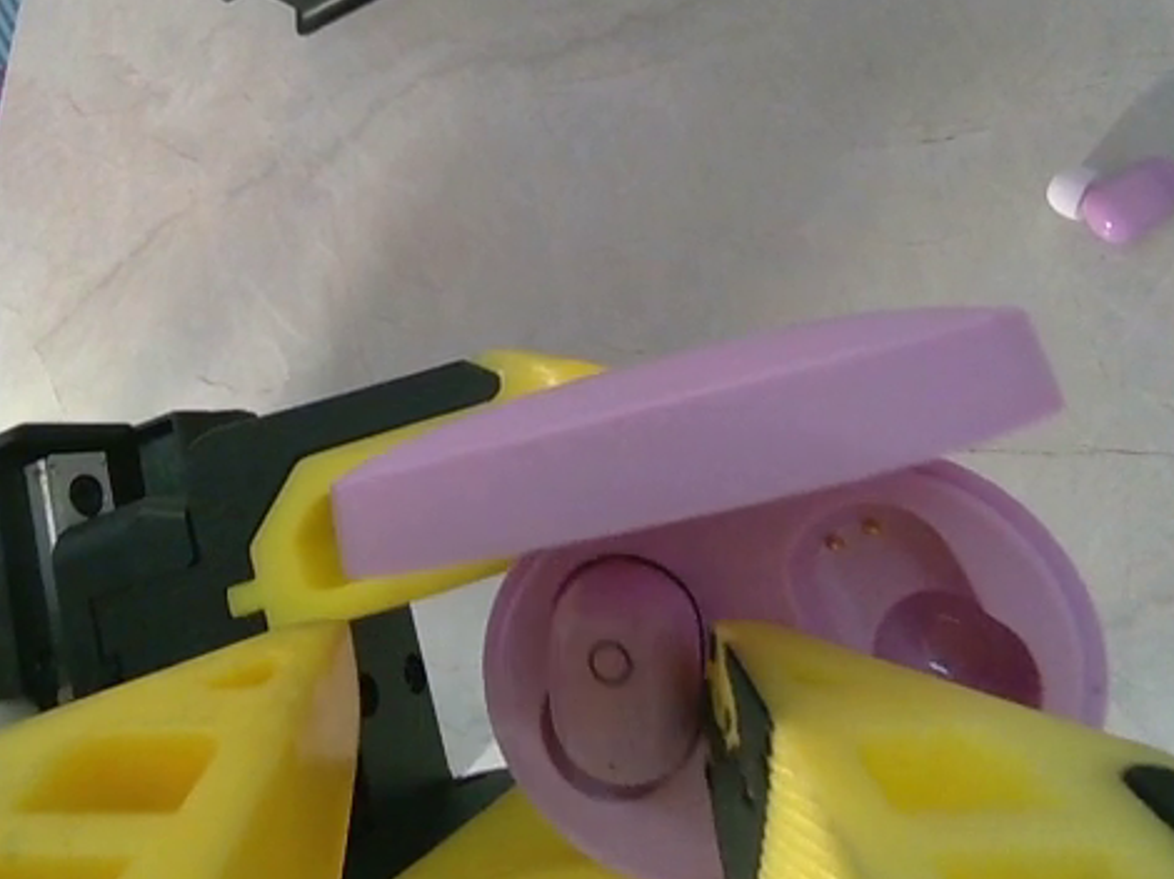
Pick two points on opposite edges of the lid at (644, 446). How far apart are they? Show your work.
True size ≈ 5.4 cm
Edges: (334, 522), (1043, 350)
Apparent size = √((1043 - 334)² + (522 - 350)²) = 730 px
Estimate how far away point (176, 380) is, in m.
0.429
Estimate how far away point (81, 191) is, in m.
0.493
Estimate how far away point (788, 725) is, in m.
0.069
